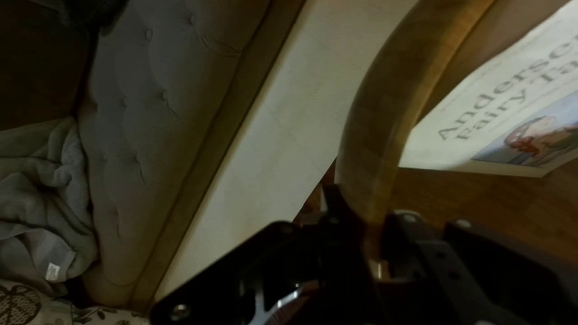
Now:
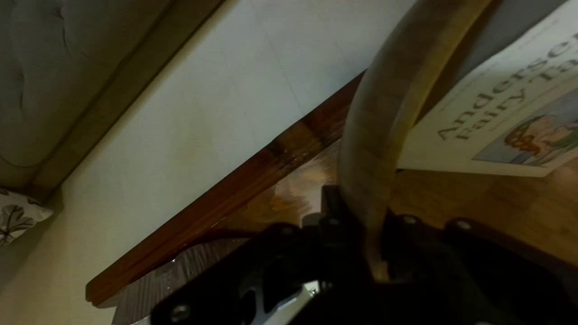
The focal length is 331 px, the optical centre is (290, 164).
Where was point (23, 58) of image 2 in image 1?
[117, 197]
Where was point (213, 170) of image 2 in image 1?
hidden
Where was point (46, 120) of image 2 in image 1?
[138, 240]
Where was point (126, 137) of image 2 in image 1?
[199, 238]
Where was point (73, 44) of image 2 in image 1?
[150, 177]
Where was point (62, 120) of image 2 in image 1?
[149, 237]
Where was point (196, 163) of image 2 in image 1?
hidden
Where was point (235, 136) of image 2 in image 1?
[282, 211]
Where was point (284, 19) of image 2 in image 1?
[294, 110]
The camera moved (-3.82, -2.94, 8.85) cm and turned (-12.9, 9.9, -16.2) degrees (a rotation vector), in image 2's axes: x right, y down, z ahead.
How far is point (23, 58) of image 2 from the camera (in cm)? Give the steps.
In image 1: (117, 197)
Lens distortion: small
Without the rotation = (117, 197) rotated by (12.9, -9.9, 16.2) degrees = (40, 57)
Parallax in x = 40 - 23 = 17 px
Pixels from centre = 40 - 290 = -250 px
Depth = (focal length × move right - pixels from centre × move ahead) / parallax = (331 × (-3.82) - (-250) × 8.85) / 17 = (-1264.42 - (-2212.5)) / 17 = 948.08 / 17 = 55.8 cm
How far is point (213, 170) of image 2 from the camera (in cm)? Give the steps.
In image 1: hidden, so can't triangulate
Depth ≈ 51.2 cm
